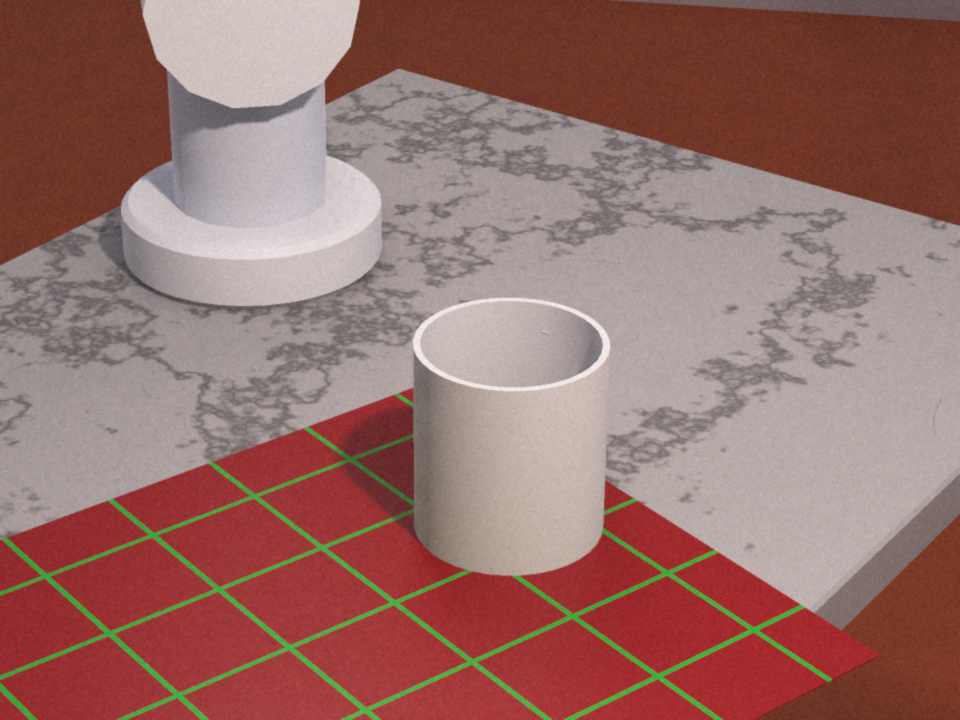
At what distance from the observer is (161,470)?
3.683ft

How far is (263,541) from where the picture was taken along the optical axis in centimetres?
106.9

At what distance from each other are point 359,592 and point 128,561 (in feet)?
0.343

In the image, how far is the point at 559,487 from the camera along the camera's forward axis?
3.385 ft

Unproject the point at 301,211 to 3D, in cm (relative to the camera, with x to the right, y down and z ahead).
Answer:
(-9.5, -7.9, 128.1)

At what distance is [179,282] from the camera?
1.264 m

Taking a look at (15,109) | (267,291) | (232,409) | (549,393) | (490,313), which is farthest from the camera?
(15,109)

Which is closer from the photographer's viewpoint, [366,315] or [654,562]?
[654,562]

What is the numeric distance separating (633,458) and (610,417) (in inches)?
1.56

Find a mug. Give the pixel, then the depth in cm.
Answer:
(510, 444), 101.5 cm

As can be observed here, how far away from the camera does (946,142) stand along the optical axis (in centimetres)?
375.1

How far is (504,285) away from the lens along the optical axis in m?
1.293

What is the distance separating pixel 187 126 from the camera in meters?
1.258

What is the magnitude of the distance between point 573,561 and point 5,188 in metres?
2.644

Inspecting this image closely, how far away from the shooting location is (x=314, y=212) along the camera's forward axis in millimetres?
1290

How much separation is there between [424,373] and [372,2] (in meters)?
3.320

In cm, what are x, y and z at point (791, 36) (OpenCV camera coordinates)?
(53.6, -55.7, 414.8)
